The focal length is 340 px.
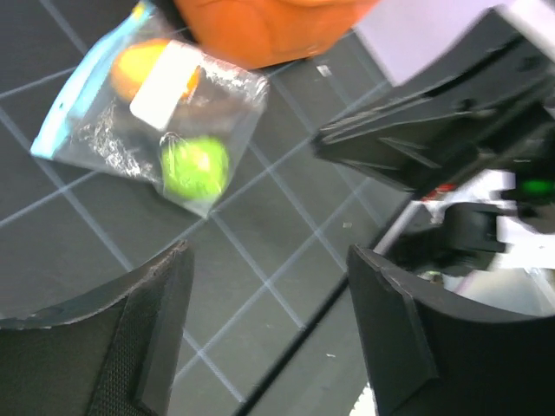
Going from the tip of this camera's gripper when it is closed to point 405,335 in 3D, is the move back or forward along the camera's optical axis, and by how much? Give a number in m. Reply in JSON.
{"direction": "back", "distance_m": 0.062}

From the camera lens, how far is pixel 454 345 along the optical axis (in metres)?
0.06

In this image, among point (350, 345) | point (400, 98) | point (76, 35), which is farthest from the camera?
point (350, 345)

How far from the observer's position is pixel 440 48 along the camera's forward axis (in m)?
0.60

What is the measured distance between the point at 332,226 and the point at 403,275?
381 mm

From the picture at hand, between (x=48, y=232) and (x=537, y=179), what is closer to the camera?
(x=537, y=179)

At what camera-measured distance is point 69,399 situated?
63mm

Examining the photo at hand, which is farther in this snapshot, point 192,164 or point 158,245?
point 158,245

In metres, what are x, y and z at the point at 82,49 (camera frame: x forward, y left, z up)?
(0.377, 0.219, 0.180)

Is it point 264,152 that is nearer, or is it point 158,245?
point 158,245

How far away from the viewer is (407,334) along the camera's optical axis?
86mm

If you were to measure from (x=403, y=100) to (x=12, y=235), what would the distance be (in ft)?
1.12

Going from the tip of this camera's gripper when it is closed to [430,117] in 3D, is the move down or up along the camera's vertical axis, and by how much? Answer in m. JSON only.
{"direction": "up", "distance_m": 0.068}

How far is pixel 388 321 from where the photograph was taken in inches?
3.90

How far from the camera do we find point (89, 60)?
335mm

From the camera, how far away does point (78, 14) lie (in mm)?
386

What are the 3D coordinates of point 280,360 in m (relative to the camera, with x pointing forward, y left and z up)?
(0.395, -0.003, -0.175)

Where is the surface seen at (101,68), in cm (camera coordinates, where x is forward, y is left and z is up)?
(33.7, 17.7, 14.2)

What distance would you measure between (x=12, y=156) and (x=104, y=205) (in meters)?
0.09

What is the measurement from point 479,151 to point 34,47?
16.84 inches

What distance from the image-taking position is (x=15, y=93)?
1.097 ft

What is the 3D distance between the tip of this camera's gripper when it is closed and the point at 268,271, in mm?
273

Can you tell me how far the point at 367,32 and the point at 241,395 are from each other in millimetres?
639

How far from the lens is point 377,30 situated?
25.02 inches

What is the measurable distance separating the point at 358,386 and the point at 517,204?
0.956 feet

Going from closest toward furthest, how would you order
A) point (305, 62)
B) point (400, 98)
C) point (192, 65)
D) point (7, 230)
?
point (400, 98), point (7, 230), point (192, 65), point (305, 62)

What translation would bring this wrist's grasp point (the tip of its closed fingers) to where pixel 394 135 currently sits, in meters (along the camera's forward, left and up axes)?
(0.042, -0.068, 0.060)
